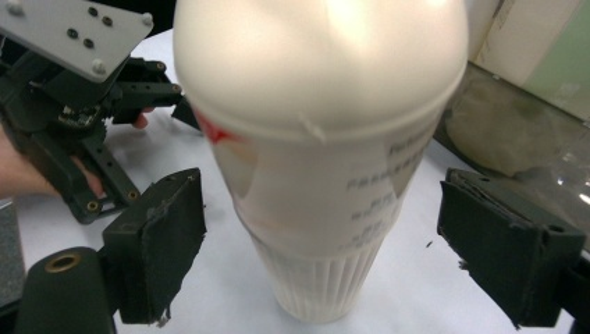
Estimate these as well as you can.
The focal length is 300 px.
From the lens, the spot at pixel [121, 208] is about 185 millimetres away.
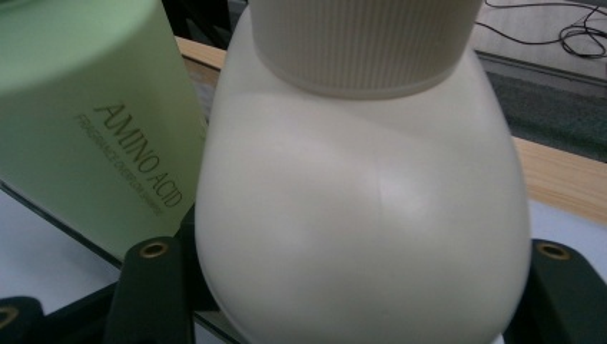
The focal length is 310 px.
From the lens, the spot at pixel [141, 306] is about 61 millimetres away.
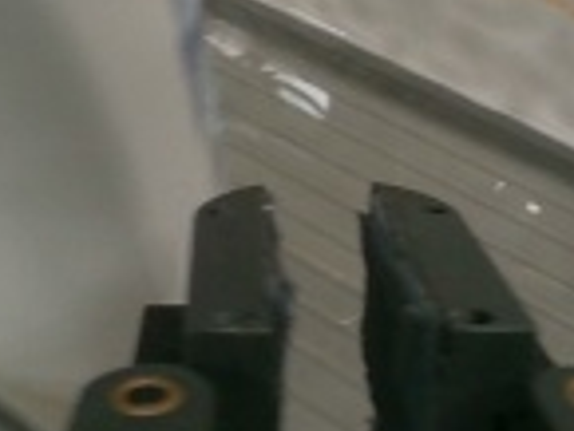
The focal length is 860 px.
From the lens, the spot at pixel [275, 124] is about 240 millimetres away.
